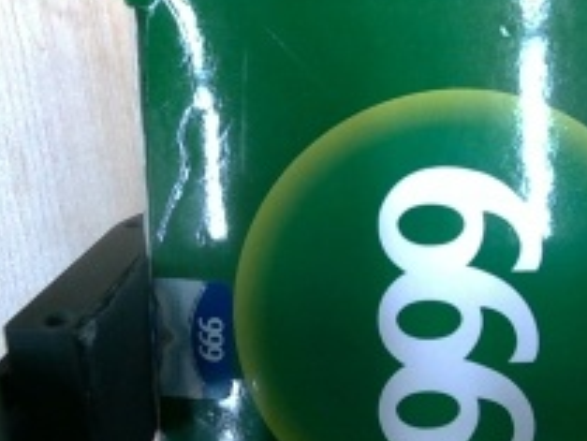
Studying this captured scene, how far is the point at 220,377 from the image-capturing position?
0.08 m

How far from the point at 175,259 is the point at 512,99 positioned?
0.152ft

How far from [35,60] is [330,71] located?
0.488 ft

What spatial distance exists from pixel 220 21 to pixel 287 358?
0.04 m

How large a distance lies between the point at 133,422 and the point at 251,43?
0.05 meters

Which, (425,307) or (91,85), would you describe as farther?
(91,85)

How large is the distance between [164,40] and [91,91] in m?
0.13

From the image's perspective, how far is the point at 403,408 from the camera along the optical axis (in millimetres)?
79

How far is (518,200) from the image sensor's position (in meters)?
0.07

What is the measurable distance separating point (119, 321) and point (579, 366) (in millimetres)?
57

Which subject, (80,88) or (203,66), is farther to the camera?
(80,88)

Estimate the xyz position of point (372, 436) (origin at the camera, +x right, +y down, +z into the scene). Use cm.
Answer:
(1.1, 2.8, 8.0)

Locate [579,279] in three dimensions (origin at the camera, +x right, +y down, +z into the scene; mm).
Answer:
(36, 8, 73)

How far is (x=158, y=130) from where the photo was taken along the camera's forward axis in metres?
0.08

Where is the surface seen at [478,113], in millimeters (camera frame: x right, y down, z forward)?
(22, -13, 71)

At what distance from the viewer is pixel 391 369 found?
78 millimetres

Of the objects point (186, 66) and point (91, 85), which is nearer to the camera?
point (186, 66)

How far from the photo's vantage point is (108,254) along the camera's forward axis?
0.08 meters

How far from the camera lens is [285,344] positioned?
8.0 centimetres

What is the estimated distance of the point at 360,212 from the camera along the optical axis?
0.245 ft

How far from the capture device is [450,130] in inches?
2.82
